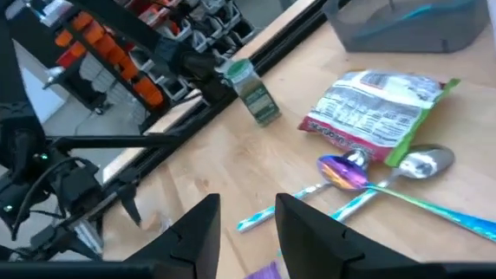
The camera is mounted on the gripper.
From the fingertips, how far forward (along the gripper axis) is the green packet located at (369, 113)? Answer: Roughly 0.227 meters ahead of the tips.
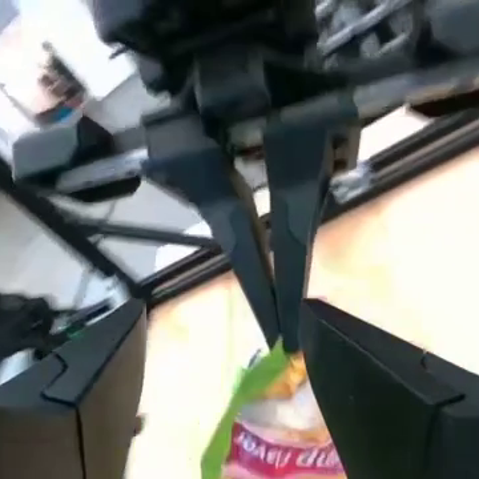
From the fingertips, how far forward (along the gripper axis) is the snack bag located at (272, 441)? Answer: Roughly 0.014 meters ahead of the tips.
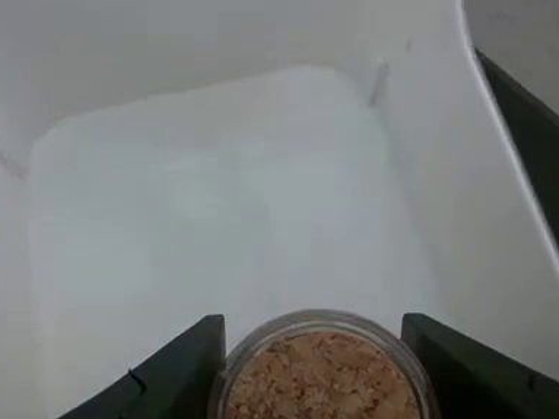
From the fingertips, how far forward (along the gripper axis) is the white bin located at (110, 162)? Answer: Roughly 0.063 meters ahead of the tips.
